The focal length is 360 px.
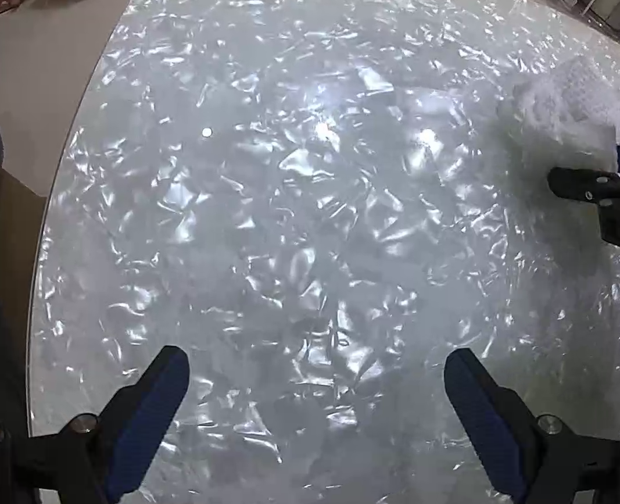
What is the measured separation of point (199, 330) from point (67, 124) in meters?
0.844

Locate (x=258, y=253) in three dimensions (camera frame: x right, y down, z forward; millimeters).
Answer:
(-23, 1, 160)

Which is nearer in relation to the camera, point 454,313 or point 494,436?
point 494,436

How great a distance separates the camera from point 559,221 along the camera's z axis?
181 mm

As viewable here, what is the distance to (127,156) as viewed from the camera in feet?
0.555

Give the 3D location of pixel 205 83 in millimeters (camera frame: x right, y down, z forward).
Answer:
(-62, -99, 187)

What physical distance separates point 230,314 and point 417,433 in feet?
0.329

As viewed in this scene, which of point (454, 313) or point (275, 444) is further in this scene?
point (454, 313)

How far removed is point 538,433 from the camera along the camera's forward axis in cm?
6.4

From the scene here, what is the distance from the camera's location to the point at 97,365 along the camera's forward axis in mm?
137

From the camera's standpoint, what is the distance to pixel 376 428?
0.464 feet

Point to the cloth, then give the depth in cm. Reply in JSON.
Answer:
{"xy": [565, 117], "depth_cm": 16.3}

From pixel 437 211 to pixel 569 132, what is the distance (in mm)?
100

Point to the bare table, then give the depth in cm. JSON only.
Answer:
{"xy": [280, 152], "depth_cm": 17.7}

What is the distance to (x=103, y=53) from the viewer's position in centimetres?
19.1

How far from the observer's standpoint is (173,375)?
9.7 centimetres

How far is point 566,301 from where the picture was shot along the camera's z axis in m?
0.166

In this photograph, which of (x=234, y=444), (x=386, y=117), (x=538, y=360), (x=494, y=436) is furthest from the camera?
(x=386, y=117)

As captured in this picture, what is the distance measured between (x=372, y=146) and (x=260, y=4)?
0.148 meters
